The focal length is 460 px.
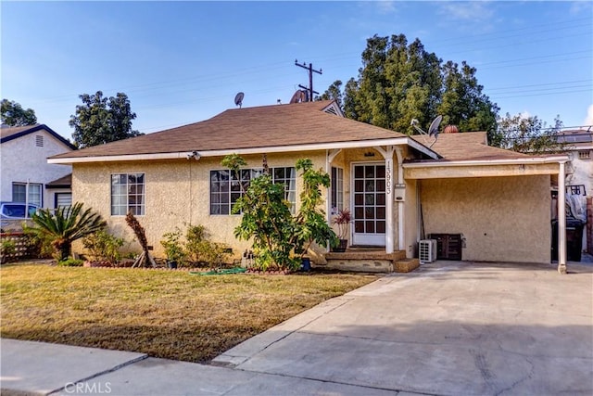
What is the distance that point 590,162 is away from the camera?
29734 mm

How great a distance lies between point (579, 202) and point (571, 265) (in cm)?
472

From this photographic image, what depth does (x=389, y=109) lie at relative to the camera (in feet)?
91.0

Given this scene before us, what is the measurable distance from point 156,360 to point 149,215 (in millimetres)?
8951

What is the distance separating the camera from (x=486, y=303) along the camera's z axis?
285 inches

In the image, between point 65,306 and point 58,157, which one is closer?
point 65,306

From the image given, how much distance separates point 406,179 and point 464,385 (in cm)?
841

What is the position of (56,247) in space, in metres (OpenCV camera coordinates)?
(-6.62, 1.36, 12.77)

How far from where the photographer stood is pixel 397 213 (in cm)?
1159

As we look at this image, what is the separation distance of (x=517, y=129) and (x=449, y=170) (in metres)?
15.8

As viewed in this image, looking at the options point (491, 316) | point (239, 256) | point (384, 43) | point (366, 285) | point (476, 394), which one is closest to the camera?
point (476, 394)

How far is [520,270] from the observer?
11.1m

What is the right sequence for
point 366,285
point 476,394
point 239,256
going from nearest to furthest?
point 476,394, point 366,285, point 239,256

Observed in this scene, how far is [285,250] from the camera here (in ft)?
34.3

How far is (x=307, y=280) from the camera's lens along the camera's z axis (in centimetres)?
941

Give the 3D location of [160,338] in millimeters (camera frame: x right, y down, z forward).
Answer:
(-1571, 1630, 5344)

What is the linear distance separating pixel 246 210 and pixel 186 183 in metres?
2.97

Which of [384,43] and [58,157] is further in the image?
[384,43]

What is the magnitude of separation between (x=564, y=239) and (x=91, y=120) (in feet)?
83.3

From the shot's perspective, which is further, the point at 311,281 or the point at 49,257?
the point at 49,257

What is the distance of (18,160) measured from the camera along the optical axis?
21266mm

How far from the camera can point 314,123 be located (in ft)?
41.8

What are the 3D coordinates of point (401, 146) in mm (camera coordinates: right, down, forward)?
(2675, -1320, 11742)
